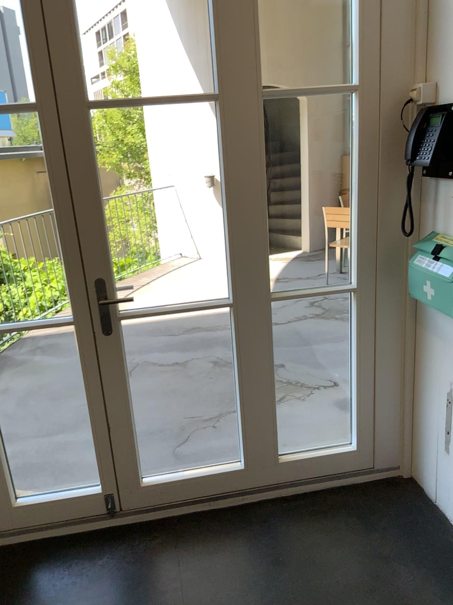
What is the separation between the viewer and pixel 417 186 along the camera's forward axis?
1999mm

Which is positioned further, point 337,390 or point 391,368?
point 337,390

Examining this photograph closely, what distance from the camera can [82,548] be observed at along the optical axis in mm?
2086

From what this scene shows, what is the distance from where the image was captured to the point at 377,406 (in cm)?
229

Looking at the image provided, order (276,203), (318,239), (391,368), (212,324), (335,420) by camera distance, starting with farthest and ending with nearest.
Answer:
(212,324)
(276,203)
(318,239)
(335,420)
(391,368)

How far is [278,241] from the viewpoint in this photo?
4.19m

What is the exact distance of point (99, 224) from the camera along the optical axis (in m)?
1.91

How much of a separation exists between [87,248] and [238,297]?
2.03 feet

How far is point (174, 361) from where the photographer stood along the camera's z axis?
12.3 ft

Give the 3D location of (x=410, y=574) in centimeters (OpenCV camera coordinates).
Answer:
(68, 101, 184)

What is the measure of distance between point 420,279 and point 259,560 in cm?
129

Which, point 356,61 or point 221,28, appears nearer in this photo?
point 221,28

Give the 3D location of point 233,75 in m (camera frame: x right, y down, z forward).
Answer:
(0.03, -0.78, 1.80)

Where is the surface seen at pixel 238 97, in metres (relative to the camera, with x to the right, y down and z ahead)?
(0.05, -0.72, 1.82)

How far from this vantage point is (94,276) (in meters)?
1.93

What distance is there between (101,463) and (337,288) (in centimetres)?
176

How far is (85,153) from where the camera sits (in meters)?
1.83

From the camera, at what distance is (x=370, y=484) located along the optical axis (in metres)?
2.34

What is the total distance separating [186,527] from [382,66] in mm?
2001

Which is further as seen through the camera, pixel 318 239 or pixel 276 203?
pixel 276 203

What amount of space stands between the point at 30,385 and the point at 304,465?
175 centimetres

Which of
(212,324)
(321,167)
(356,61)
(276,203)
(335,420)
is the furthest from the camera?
(212,324)

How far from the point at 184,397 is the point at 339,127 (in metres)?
1.87
